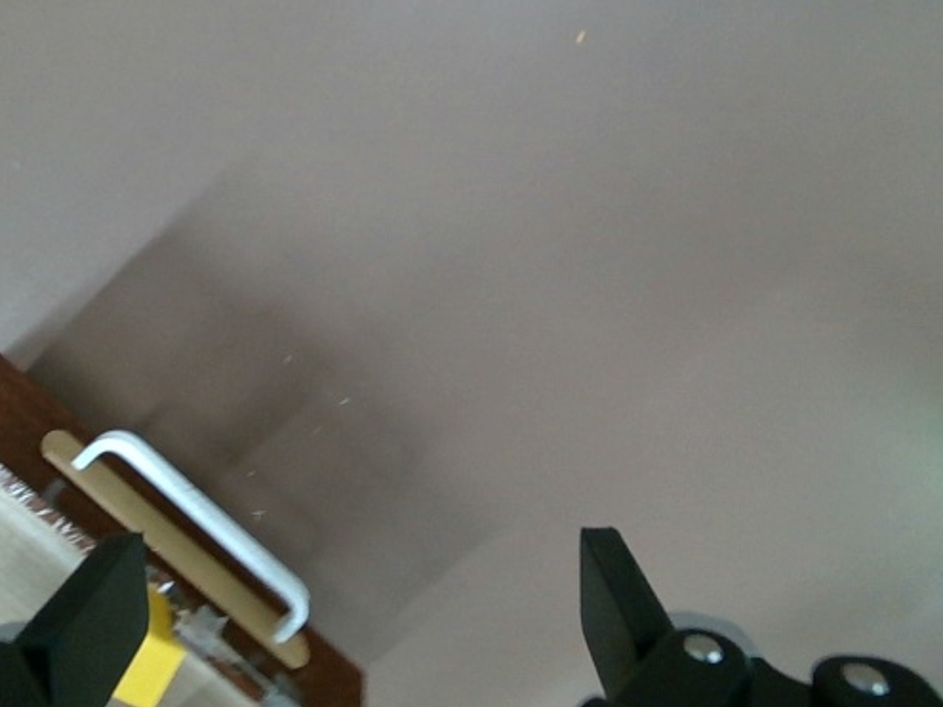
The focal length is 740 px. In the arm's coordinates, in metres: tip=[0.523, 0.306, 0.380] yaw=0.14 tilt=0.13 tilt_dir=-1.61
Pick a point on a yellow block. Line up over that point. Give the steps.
Yellow block: at (147, 679)
Going straight down, the gripper lands at: (404, 228)
Offset right in the picture ≈ -0.149 m
Offset up in the picture ≈ -0.232 m
Picture right, in the arm's axes = (cos(yaw), sin(yaw)) = (cos(0.14), sin(0.14)) = (0.990, 0.140)
Picture up, in the arm's axes = (-sin(yaw), cos(yaw)) = (-0.140, 0.990)
Move = offset right × picture right + offset up × picture up = -0.149 × (0.990, 0.140) + (-0.232) × (-0.140, 0.990) = (-0.115, -0.251) m
Target = tip + move = (0.523, 0.306) + (-0.115, -0.251) = (0.408, 0.055) m
Distance to move = √((-0.115)² + (-0.251)²) = 0.276 m
Lined up before moving (within 0.02 m)? 0.276 ≥ 0.02, so no
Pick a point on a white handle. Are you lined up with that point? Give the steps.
White handle: at (122, 443)
Going straight down, the gripper lands at: (404, 228)
Offset right in the picture ≈ -0.157 m
Offset up in the picture ≈ -0.093 m
Picture right, in the arm's axes = (cos(yaw), sin(yaw)) = (cos(0.14), sin(0.14)) = (0.990, 0.140)
Picture up, in the arm's axes = (-sin(yaw), cos(yaw)) = (-0.140, 0.990)
Move = offset right × picture right + offset up × picture up = -0.157 × (0.990, 0.140) + (-0.093) × (-0.140, 0.990) = (-0.142, -0.114) m
Target = tip + move = (0.523, 0.306) + (-0.142, -0.114) = (0.381, 0.192) m
Distance to move = √((-0.142)² + (-0.114)²) = 0.182 m
Lined up (within 0.02 m)? 0.182 ≥ 0.02, so no
